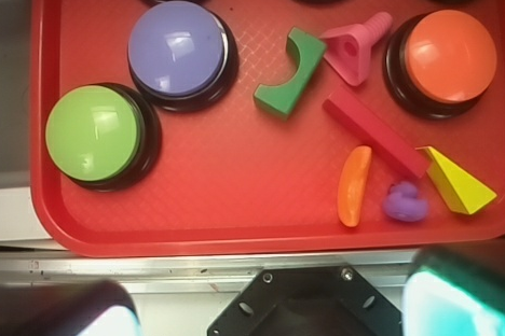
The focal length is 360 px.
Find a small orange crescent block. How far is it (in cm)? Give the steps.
Location: (356, 167)
Endpoints: (344, 224), (359, 146)
Apparent size = sqrt((359 - 344)**2 + (224 - 146)**2) = 79 px
Actual size ~ 6.1 cm
Depth = focal length * actual size / apparent size = 360 * 6.1 / 79 = 27.8 cm
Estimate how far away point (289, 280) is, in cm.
26.1
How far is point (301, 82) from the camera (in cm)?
26.2
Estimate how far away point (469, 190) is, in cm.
26.5
